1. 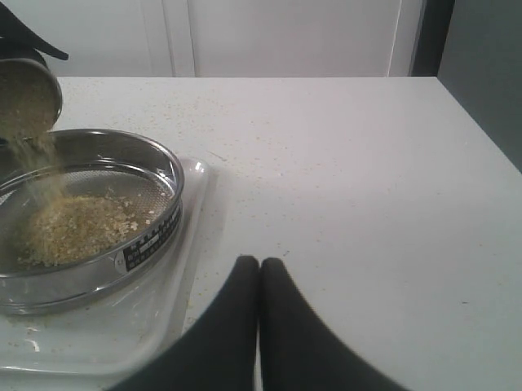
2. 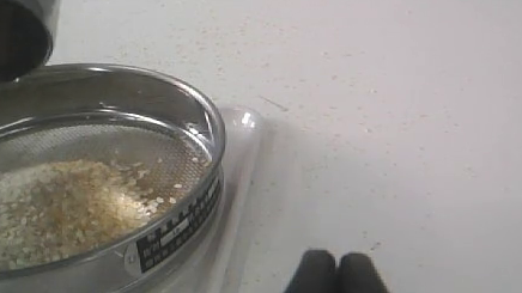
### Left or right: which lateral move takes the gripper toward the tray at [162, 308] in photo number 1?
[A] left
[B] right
A

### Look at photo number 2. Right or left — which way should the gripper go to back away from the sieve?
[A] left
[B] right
B

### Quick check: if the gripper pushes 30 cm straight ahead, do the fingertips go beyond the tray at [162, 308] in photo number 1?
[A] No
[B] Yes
B

